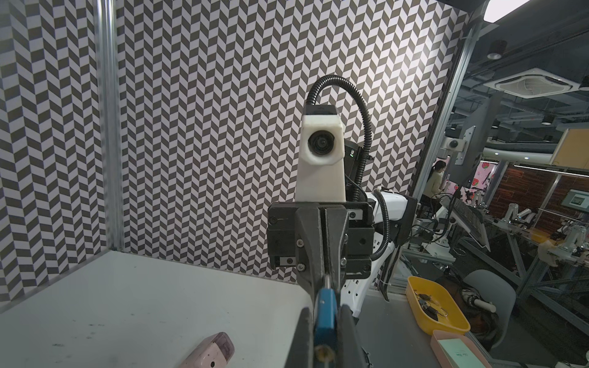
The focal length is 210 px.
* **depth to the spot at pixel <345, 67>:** 63.3 cm
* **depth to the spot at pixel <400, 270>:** 103.1 cm
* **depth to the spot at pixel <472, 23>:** 58.8 cm
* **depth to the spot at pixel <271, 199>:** 74.8 cm
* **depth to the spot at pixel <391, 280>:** 84.8 cm
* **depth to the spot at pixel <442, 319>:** 75.4 cm
